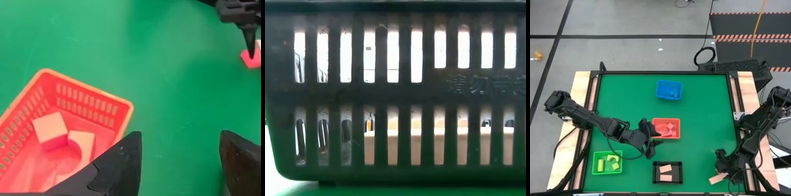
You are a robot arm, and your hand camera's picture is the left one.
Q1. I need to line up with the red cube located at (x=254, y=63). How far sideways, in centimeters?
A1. 15.8cm to the right

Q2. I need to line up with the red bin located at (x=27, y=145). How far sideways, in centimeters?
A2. 15.8cm to the left

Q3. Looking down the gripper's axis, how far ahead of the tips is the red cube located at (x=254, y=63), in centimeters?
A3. approx. 33.2cm

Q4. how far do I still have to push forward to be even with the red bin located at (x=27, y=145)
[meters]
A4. approx. 0.145m

